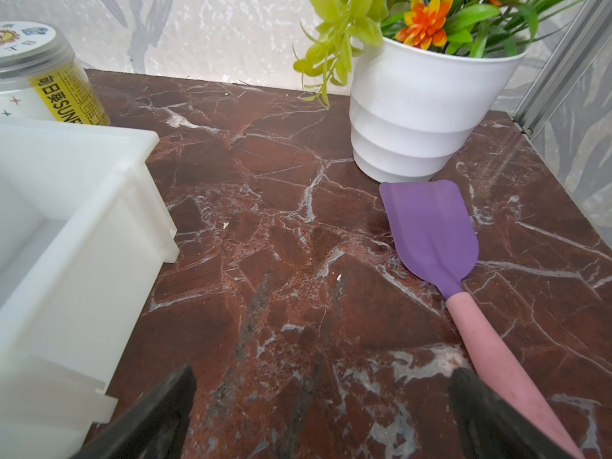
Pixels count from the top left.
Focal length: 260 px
I need to know: is the point at column 542, row 123 over 20 cm from the camera? -> yep
Less than 30 cm between the lens and the point at column 444, row 356? -> yep
Would the point at column 49, row 404 be more than 20 cm from the camera in this shot? -> nope
Distance of the point at column 592, row 244 from the lens? -> 22.4 cm
In this photo, does the point at column 273, row 420 lie less than 6 cm from the point the shot was taken from? -> nope
Please tell me the depth of the point at column 70, row 172 as seen from the camera. -> 17.3 cm
How far do you reckon the point at column 444, row 356 is from the point at column 273, row 420? -> 11.1 cm
What's the 3D distance the point at column 70, row 172 to the point at column 49, row 404? -> 12.8 cm
